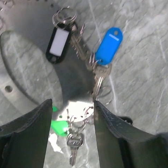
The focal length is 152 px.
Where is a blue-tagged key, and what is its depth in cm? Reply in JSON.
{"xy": [108, 46], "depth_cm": 18.4}
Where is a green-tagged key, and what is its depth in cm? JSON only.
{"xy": [59, 127], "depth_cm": 20.7}
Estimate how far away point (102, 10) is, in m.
0.181
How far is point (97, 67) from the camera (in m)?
0.194
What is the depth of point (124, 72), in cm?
19.8
